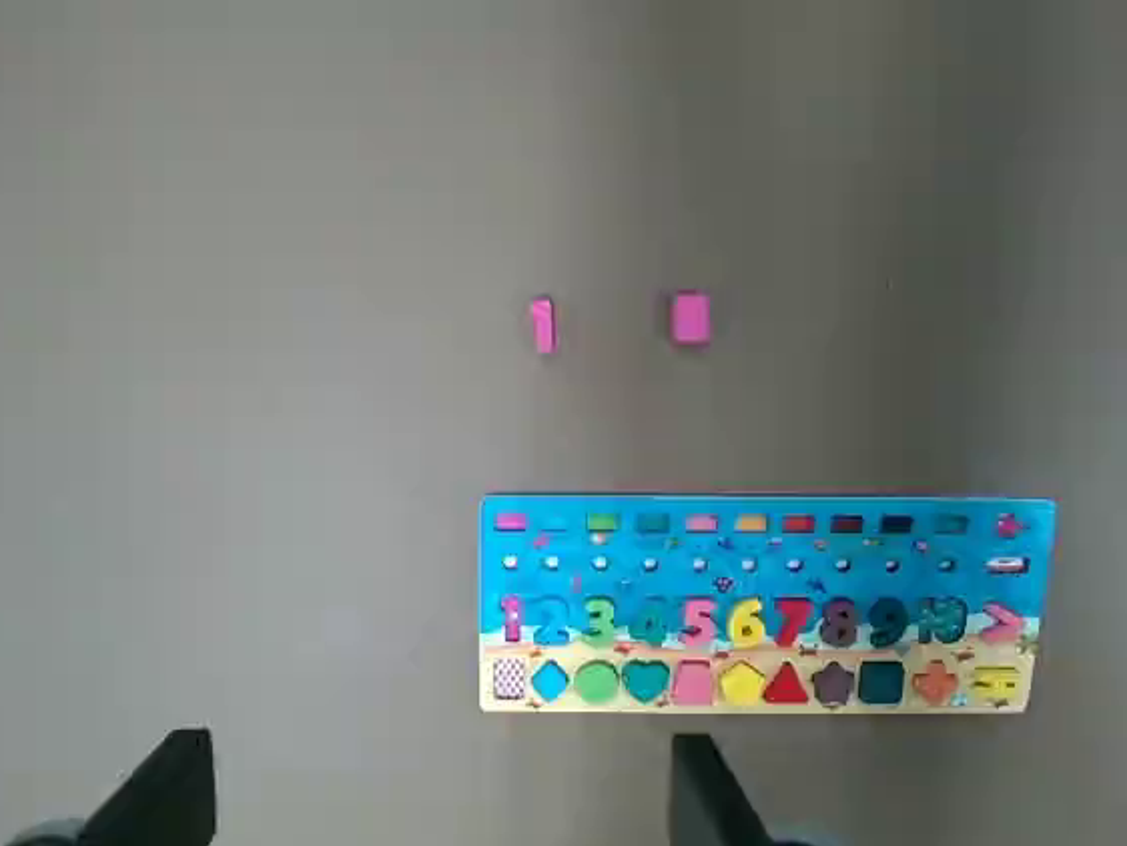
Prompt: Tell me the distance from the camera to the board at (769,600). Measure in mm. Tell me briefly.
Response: 616 mm.

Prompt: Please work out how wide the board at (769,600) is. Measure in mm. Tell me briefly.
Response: Roughly 179 mm.

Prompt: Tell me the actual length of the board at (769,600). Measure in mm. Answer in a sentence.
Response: It's about 453 mm long.

